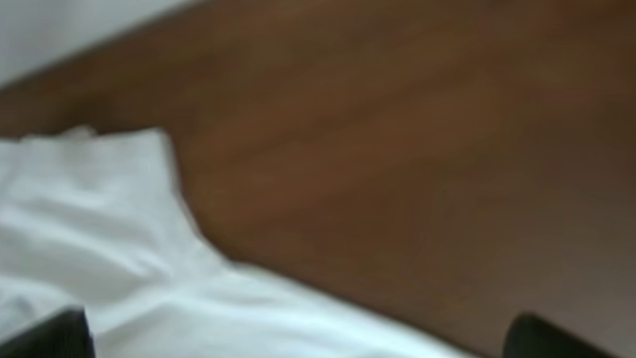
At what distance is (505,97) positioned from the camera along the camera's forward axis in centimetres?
25.5

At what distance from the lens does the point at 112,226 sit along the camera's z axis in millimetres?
295

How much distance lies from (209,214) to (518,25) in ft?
0.71

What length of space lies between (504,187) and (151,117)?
226 mm

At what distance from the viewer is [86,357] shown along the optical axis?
0.299 feet

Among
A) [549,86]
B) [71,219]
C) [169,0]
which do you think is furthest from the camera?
[71,219]

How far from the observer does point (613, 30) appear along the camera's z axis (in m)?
0.25

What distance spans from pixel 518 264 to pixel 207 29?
23.9 centimetres

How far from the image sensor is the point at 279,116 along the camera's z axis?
278 mm

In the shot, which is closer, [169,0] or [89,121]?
[169,0]

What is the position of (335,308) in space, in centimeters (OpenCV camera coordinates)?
(1.0, 7.8, 26.7)

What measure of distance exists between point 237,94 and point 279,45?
41 millimetres

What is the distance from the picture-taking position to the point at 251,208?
10.98 inches

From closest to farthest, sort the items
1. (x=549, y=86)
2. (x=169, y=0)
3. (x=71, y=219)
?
(x=549, y=86), (x=169, y=0), (x=71, y=219)

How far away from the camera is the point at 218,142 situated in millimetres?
284

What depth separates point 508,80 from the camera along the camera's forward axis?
0.835 ft

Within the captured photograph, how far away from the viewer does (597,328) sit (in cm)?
24.2

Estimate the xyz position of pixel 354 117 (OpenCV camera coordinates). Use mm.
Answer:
(22, -37, 269)

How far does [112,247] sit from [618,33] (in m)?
0.33

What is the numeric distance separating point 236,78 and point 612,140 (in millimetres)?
220

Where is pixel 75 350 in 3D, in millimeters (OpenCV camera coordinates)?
(-49, 34, 86)

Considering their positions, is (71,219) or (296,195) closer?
(296,195)

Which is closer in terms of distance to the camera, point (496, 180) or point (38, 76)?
point (496, 180)
